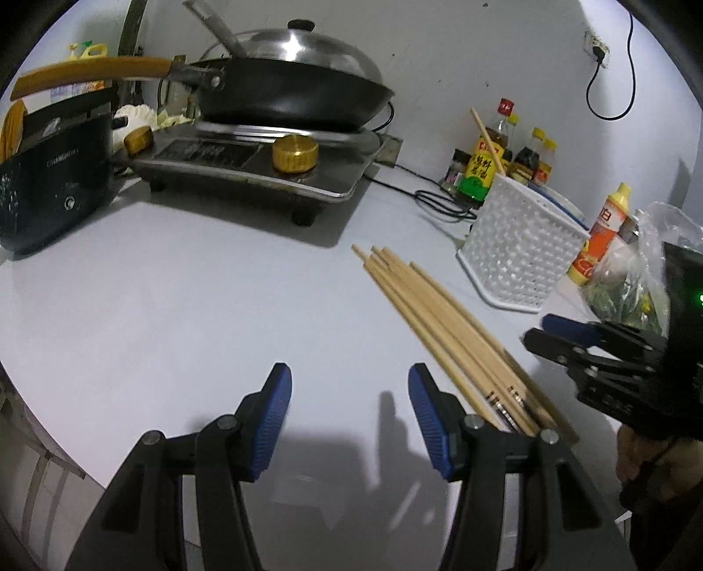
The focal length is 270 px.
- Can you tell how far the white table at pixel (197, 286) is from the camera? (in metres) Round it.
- 0.18 m
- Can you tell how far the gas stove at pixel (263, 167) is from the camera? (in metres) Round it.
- 0.21 m
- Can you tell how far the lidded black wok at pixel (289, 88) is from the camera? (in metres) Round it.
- 0.22 m
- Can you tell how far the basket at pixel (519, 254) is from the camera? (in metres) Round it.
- 0.21 m
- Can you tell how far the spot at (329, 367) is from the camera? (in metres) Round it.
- 0.16 m
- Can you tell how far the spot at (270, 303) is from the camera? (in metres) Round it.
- 0.19 m
